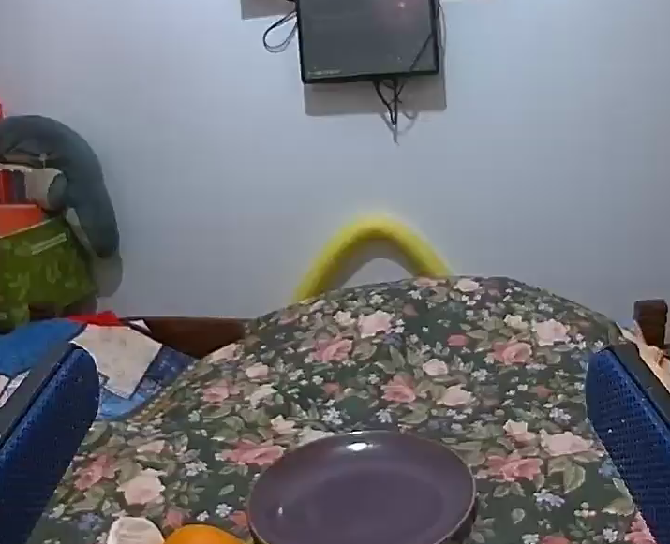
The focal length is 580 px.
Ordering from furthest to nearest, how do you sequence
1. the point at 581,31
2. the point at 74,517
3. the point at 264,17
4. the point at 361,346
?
the point at 264,17 > the point at 581,31 > the point at 361,346 > the point at 74,517

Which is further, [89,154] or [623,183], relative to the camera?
[89,154]

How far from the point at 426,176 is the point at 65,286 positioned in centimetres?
121.5

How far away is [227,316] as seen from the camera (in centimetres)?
192.5

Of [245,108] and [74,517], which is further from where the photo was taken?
[245,108]

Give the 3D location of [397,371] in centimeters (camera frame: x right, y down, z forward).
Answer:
(8.2, 13.2, 75.9)

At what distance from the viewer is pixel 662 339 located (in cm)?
101.5

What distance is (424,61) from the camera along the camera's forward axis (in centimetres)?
149.1

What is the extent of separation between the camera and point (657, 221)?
1.57 meters

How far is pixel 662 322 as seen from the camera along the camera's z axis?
1014 millimetres

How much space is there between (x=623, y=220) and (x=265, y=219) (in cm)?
110.3

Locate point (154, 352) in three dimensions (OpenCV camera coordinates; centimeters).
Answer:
(-38.8, 18.1, 121.0)

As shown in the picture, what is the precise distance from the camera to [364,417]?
0.68m

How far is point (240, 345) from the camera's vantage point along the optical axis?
3.089 feet

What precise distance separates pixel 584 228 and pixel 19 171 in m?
1.80

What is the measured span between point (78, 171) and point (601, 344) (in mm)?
1613

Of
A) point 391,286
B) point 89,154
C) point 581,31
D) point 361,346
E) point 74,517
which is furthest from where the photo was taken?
point 89,154

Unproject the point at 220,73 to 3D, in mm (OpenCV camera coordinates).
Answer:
(-355, -604, 1688)

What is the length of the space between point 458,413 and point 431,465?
15.3 centimetres

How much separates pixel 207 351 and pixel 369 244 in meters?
0.69

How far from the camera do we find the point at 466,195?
1.66 m

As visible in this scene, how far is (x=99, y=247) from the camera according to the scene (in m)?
1.82

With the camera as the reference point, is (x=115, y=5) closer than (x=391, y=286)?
No
